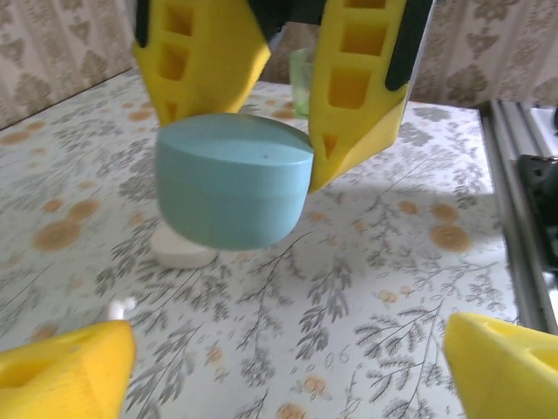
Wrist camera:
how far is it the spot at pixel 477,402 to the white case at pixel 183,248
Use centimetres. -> Roughly 25.8 centimetres in a straight line.
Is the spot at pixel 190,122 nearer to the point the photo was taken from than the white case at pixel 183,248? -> yep
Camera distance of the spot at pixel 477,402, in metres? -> Estimated at 0.076 metres.
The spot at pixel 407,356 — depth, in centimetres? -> Around 24.8 centimetres.
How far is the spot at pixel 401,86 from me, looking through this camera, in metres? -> 0.084 metres.
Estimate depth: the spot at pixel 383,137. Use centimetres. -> It's about 9.6 centimetres away.
